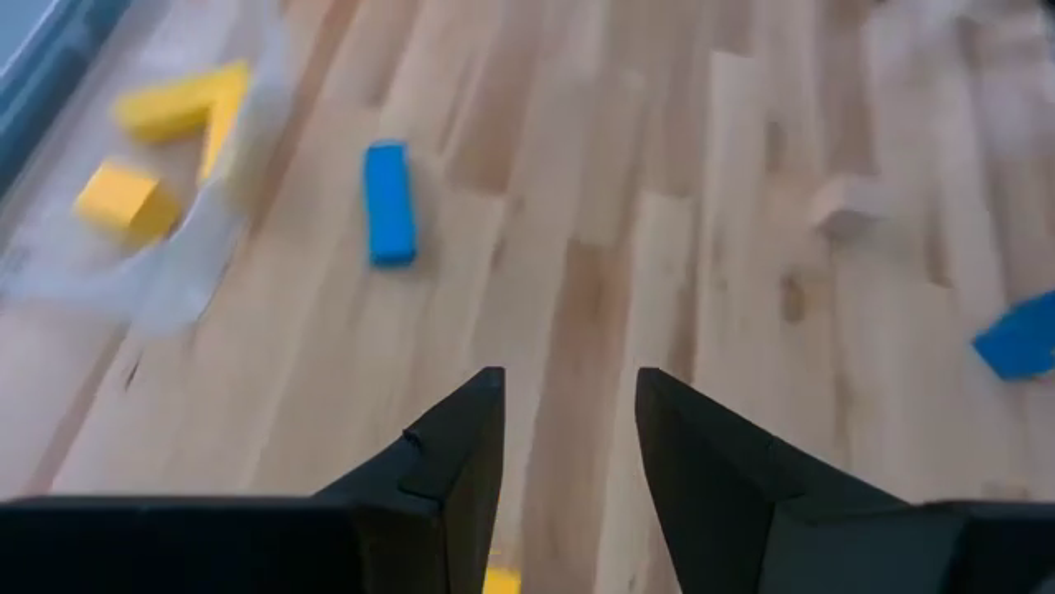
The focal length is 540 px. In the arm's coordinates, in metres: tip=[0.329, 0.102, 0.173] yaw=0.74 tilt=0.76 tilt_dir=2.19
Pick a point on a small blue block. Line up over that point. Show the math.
Small blue block: at (386, 170)
Going straight down, the gripper lands at: (510, 476)
Gap right in the image ≈ -0.079 m
Gap up in the image ≈ 0.172 m
Image right, in the arm's axes = (cos(yaw), sin(yaw)) = (cos(0.74), sin(0.74)) = (0.738, 0.674)
Image up, in the arm's axes = (-sin(yaw), cos(yaw)) = (-0.674, 0.738)
Move = gap right * image right + gap up * image up = -0.079 * (0.738, 0.674) + 0.172 * (-0.674, 0.738) = (-0.174, 0.074) m
New position = tip + move = (0.329, 0.102) + (-0.174, 0.074) = (0.155, 0.176) m
Distance to move = sqrt((-0.174)^2 + 0.074^2) = 0.189 m
Lined up before the move (within 0.02 m)? 0.189 >= 0.02, so no
